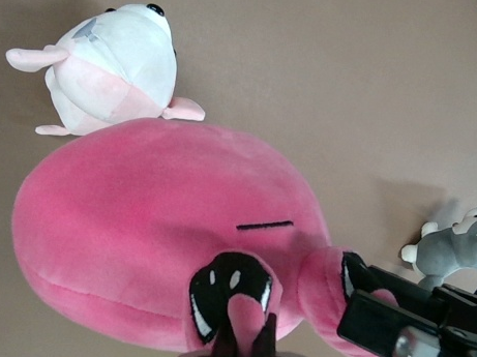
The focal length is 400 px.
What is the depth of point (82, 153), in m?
0.204
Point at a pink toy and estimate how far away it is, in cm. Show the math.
Pixel: (158, 230)
Edge pixels: (12, 223), (344, 249)
Apparent size = sqrt((344 - 12)^2 + (249 - 223)^2) = 333 px
True size: about 16.3 cm
Depth = focal length * true size / apparent size = 400 * 16.3 / 333 = 19.6 cm
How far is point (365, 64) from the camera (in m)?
0.651
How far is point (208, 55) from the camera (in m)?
0.520
